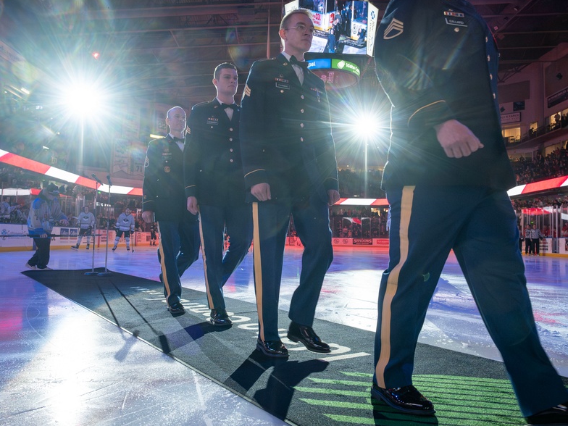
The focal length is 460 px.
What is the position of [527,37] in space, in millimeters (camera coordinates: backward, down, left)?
(-24416, -9479, -13112)

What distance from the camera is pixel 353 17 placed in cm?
1487

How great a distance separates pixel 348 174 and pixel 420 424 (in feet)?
102

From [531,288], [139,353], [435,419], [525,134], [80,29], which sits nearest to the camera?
[435,419]

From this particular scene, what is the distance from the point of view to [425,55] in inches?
60.1

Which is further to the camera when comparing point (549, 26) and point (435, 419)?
point (549, 26)

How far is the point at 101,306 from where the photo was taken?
3.81m

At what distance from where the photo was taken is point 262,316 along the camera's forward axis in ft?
7.82

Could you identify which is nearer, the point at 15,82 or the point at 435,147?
the point at 435,147

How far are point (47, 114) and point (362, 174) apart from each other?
2020 centimetres

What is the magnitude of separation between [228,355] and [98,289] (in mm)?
3180

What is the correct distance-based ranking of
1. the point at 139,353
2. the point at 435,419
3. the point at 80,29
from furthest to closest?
the point at 80,29 > the point at 139,353 > the point at 435,419

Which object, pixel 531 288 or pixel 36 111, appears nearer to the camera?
pixel 531 288

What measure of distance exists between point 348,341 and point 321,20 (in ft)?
45.3

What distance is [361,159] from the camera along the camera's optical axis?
3570 centimetres

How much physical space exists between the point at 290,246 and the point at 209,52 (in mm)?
11031

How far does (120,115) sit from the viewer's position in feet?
89.0

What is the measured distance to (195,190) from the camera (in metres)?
3.27

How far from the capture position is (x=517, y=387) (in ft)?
4.61

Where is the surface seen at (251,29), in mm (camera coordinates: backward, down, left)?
(-21658, -8701, 1555)

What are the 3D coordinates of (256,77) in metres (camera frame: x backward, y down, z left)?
(-2.44, -0.72, 0.14)

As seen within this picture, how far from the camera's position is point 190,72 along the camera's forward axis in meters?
25.7

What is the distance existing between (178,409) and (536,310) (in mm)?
3297
